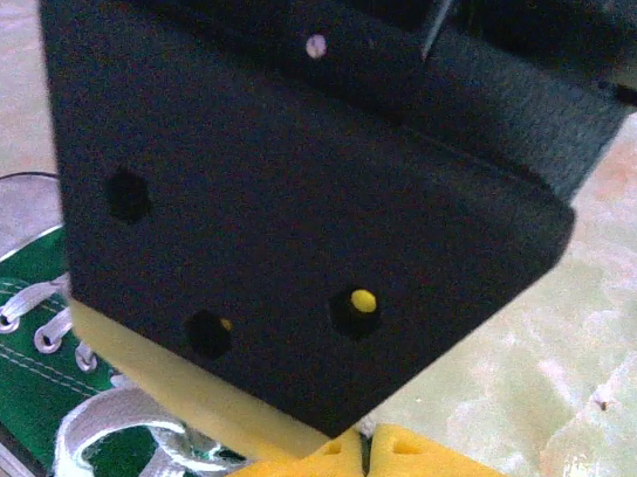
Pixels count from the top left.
Question: distance left right from fingers to the sneaker @ (22, 348)? Say it as you would aloud.
Answer: left: one hundred sixteen millimetres

Question: How far away along the pointing direction is the sneaker @ (22, 348) from the gripper fingertips? Say it as you would aloud.
Answer: fifty-one millimetres

